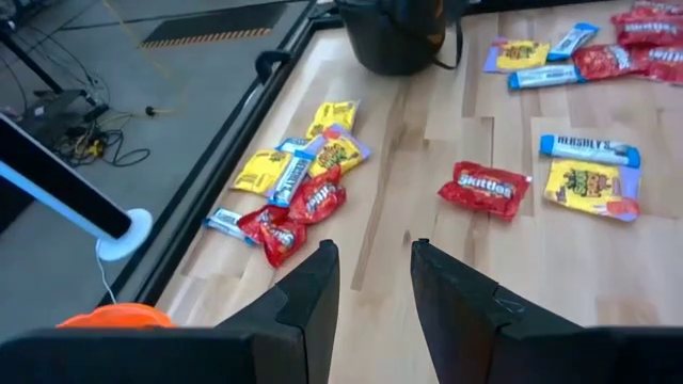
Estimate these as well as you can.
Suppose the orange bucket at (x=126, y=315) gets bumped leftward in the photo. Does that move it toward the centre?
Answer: No.
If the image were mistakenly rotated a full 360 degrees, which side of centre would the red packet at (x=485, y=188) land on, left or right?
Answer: Right.
